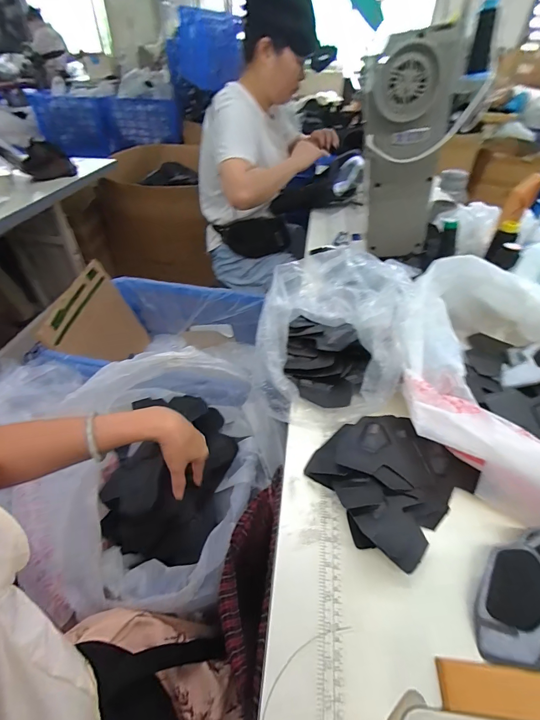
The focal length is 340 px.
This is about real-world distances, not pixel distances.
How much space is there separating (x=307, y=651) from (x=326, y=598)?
0.05m

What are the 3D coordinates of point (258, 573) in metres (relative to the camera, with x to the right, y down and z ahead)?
(-0.014, 0.270, 0.427)

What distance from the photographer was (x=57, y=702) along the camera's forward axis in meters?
0.20

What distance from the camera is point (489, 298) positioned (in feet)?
2.00

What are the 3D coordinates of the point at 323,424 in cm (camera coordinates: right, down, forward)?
(7.8, 9.5, 49.8)

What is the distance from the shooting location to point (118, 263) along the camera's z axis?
6.506 ft

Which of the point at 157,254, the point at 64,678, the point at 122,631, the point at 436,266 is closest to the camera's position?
the point at 64,678

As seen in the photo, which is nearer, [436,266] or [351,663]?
[351,663]

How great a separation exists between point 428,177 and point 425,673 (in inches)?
32.18

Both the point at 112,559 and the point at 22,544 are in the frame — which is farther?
the point at 112,559

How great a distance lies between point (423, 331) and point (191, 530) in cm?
52.7

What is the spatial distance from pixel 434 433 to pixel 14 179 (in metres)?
1.70

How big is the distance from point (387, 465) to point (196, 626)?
37.4 cm

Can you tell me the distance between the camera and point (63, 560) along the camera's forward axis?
499 mm

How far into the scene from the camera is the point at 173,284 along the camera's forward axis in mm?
1157

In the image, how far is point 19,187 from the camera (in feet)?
4.31

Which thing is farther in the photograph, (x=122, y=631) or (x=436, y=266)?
(x=436, y=266)

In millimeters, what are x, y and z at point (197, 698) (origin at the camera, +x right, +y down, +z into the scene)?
(-88, 408, 407)

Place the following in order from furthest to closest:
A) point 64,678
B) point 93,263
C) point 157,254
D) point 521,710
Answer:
1. point 157,254
2. point 93,263
3. point 521,710
4. point 64,678

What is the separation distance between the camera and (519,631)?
12.08 inches

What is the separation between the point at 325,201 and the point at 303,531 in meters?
1.15

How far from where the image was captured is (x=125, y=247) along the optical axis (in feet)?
6.24

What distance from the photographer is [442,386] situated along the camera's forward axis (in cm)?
43.9
